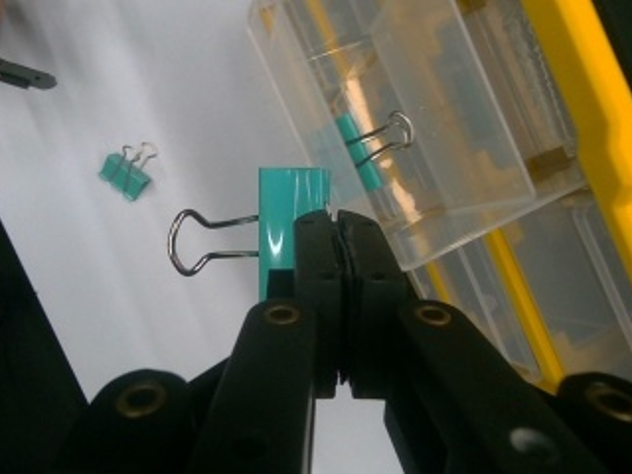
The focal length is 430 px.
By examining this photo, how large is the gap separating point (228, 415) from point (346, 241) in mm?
56

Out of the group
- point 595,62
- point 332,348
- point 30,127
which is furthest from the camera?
point 30,127

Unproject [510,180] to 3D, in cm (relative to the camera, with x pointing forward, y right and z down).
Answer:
(18.6, 8.3, -2.4)

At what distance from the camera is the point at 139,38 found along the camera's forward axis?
42.2 centimetres

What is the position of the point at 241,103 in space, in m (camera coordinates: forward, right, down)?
(0.443, -0.077, -0.139)

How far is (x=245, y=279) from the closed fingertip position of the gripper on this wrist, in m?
0.338

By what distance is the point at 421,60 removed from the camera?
214 mm

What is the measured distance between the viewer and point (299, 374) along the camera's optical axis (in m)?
0.060

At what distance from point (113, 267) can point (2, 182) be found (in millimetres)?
129

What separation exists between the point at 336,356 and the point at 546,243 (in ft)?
0.604

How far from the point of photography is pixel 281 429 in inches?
2.00

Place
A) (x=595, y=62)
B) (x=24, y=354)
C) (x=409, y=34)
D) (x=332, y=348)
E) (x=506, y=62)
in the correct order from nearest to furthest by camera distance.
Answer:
(x=332, y=348) → (x=595, y=62) → (x=409, y=34) → (x=506, y=62) → (x=24, y=354)

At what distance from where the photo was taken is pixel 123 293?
413 mm

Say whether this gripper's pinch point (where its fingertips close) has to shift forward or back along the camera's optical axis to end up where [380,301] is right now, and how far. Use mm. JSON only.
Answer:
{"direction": "back", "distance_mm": 31}

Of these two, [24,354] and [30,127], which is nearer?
[30,127]

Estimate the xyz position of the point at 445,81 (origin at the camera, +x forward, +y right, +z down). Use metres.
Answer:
(0.202, 0.060, -0.072)

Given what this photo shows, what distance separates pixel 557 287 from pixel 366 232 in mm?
173

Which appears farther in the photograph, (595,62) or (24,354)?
(24,354)

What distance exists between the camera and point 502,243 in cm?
25.9

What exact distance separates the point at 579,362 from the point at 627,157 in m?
0.137

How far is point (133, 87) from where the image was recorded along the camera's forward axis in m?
0.420

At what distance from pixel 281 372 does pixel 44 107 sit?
45.0cm

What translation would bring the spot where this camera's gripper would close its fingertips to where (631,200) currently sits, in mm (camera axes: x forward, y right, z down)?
(53, 114, -20)

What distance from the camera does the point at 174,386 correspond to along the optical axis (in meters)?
0.059

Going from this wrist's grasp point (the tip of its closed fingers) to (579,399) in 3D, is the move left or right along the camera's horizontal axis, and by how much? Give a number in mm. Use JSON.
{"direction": "right", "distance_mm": 32}

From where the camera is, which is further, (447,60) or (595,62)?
(447,60)

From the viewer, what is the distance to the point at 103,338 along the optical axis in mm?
408
